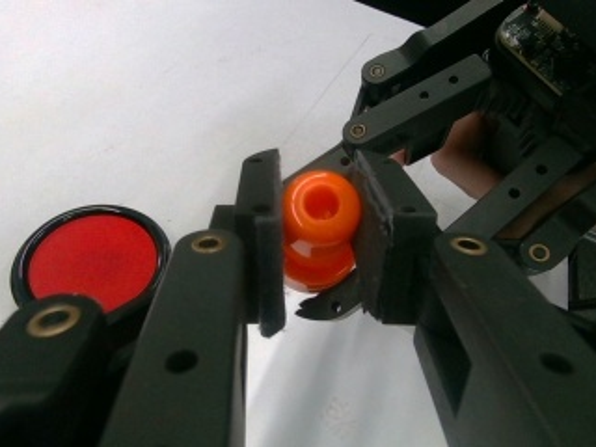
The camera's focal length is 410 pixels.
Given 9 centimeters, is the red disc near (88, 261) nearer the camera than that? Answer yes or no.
No

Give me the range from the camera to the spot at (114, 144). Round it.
25 centimeters

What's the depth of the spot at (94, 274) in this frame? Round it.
18 centimeters

